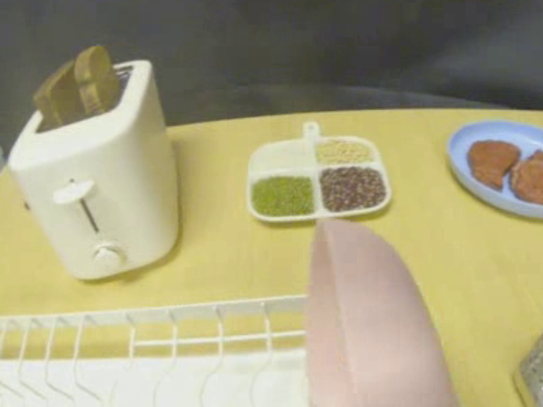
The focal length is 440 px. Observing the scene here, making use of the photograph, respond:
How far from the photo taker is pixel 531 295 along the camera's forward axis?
36.3cm

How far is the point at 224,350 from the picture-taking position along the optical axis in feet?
1.12

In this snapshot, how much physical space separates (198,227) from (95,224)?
0.13m

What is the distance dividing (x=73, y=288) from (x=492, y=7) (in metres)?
0.78

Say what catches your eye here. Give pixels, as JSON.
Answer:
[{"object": "pale pink round plate", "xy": [382, 402]}]

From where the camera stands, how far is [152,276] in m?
0.44

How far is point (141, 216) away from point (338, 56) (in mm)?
514

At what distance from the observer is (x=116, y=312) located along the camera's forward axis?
11.92 inches

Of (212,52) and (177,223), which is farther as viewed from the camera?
(212,52)

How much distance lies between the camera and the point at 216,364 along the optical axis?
330mm

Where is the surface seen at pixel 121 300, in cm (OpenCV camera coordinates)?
(-15.4, 9.9, 41.6)

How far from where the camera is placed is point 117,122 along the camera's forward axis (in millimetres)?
359

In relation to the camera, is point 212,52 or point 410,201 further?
point 212,52

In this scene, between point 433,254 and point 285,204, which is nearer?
point 433,254

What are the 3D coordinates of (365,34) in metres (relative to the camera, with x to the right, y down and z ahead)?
(0.137, -0.340, 0.714)

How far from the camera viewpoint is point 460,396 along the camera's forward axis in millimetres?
293

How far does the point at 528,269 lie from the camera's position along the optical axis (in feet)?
1.28

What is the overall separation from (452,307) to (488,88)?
23.00 inches
